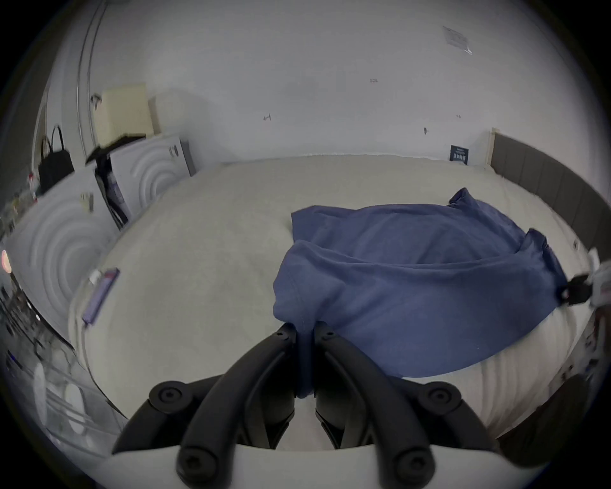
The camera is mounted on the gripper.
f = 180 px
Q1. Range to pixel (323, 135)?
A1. Roughly 95.5 centimeters.

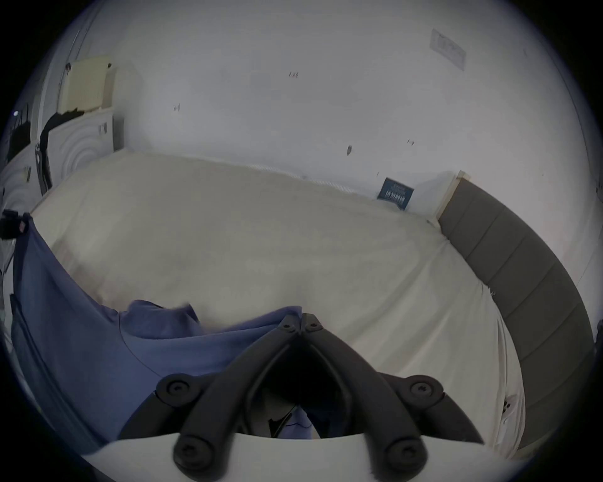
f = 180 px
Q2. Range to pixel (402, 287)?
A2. Roughly 34.4 centimeters.

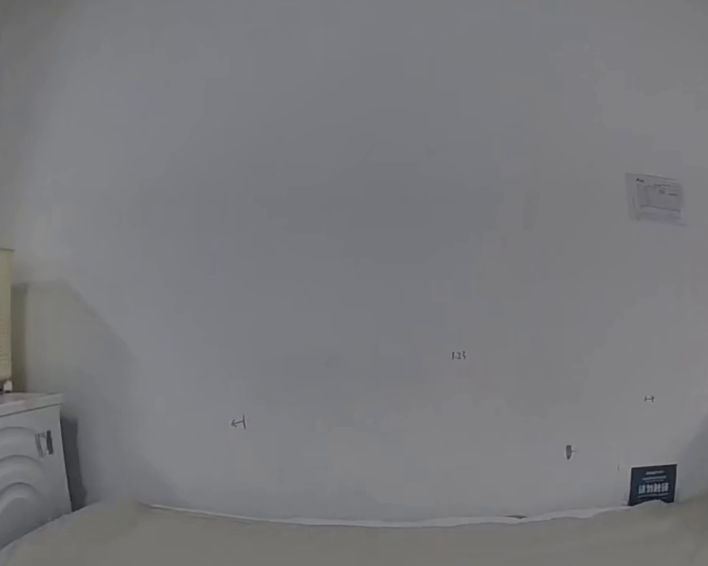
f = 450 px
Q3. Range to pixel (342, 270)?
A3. Roughly 130.1 centimeters.

